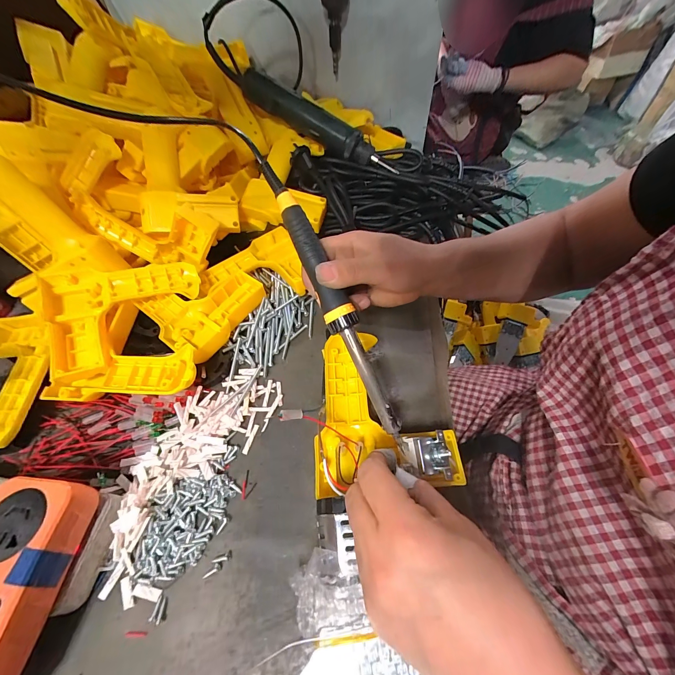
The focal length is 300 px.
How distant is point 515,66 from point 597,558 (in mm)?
975

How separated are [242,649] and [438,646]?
0.153 meters

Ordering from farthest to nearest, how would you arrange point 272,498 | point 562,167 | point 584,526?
point 562,167 → point 272,498 → point 584,526

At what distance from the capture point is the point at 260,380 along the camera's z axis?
0.325m

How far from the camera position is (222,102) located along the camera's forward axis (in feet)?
1.374

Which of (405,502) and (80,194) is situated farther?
(80,194)

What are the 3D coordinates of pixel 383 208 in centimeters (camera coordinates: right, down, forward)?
(6.6, -18.7, 43.2)

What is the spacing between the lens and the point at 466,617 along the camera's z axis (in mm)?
127

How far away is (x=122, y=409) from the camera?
0.997 ft

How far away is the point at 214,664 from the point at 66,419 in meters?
0.261

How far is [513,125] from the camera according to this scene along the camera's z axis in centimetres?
95.5

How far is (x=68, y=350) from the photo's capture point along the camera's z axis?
304 mm

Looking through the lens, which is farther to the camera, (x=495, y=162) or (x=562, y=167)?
(x=562, y=167)

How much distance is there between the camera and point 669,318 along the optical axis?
0.545 feet

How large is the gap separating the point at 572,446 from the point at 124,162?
1.850 ft

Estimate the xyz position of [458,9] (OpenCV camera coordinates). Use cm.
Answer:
(25.6, -69.3, 63.2)

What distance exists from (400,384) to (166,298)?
11.39 inches

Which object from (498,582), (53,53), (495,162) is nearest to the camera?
(498,582)

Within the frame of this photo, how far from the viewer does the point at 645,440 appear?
0.165 metres

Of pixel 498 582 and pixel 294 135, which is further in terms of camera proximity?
pixel 294 135

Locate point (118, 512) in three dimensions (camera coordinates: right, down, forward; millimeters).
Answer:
(-176, 141, 241)

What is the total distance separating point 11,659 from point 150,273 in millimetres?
316

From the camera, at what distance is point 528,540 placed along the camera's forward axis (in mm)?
257
